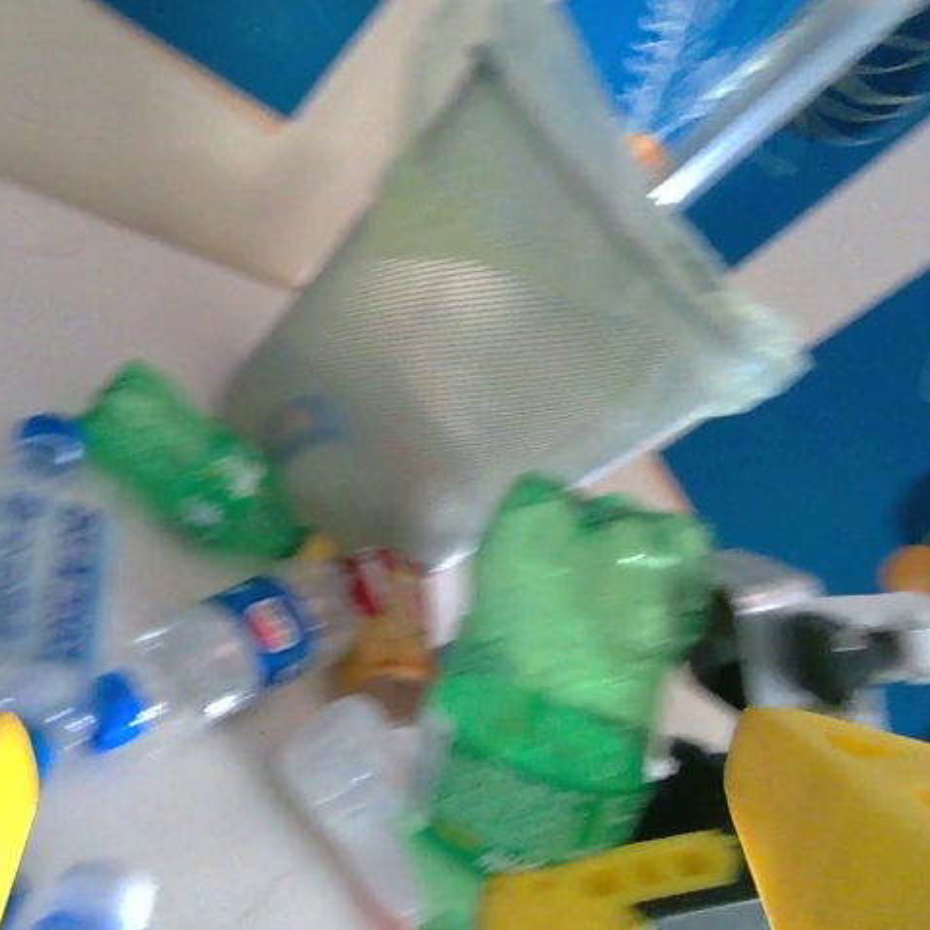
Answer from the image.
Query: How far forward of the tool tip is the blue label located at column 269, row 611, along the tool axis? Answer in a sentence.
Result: That'd be 9.1 inches.
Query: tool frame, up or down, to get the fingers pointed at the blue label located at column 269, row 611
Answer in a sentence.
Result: In gripper coordinates, pointing straight at the blue label located at column 269, row 611 requires the gripper to move down.
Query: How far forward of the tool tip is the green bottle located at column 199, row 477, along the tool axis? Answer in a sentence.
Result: That'd be 11.6 inches.
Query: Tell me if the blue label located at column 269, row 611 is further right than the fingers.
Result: No.
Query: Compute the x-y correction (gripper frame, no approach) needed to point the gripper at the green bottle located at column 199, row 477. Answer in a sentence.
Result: Move the gripper 3.7 inches to the left and 4.3 inches down.
